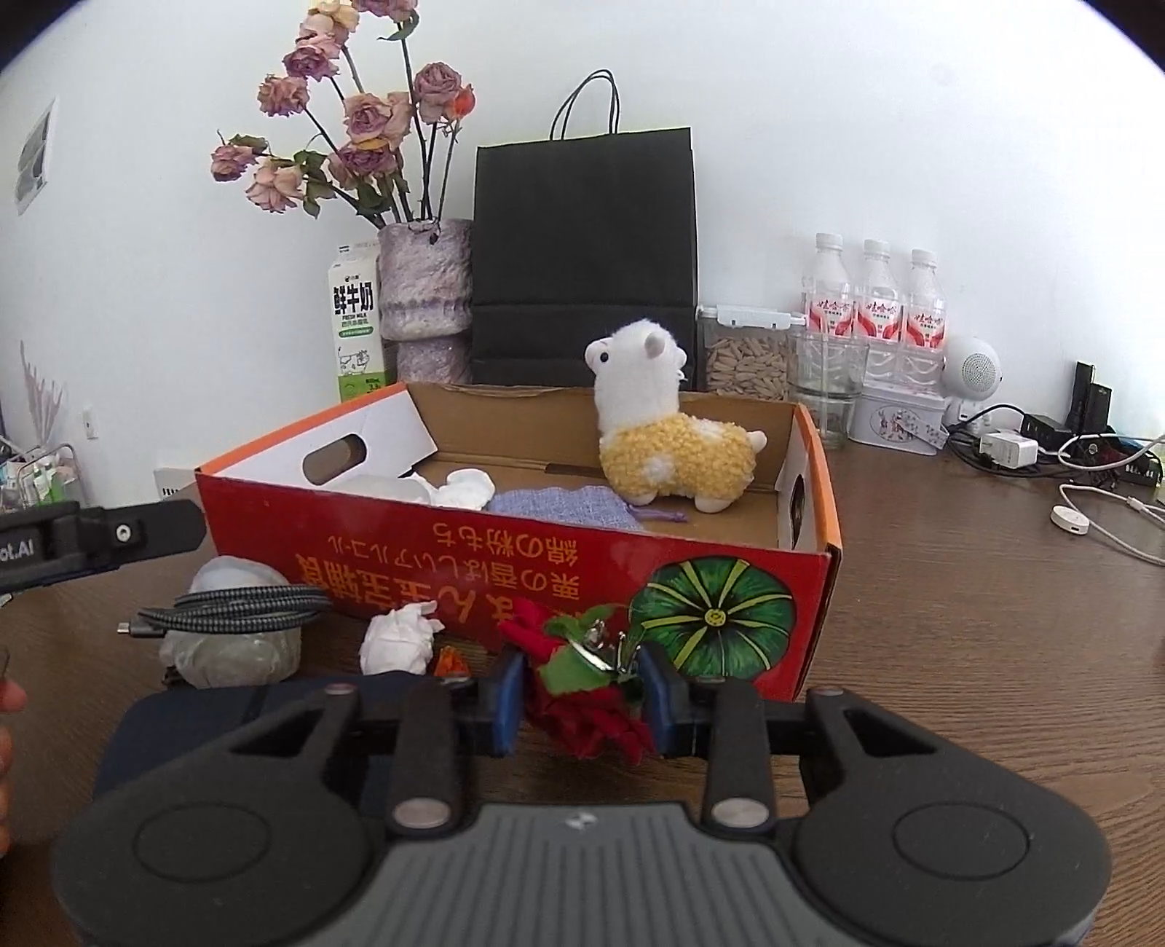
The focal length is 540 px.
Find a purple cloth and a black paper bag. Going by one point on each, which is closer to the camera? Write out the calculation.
Purple cloth: pixel (592, 504), depth ≈ 34.5 cm
Black paper bag: pixel (584, 228), depth ≈ 52.1 cm
Compare the depths: 34.5 < 52.1
Closer: purple cloth
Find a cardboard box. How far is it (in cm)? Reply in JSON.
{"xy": [746, 573], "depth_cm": 17.3}
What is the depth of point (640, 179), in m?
0.481
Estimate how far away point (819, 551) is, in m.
0.174
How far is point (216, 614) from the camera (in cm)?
16.7
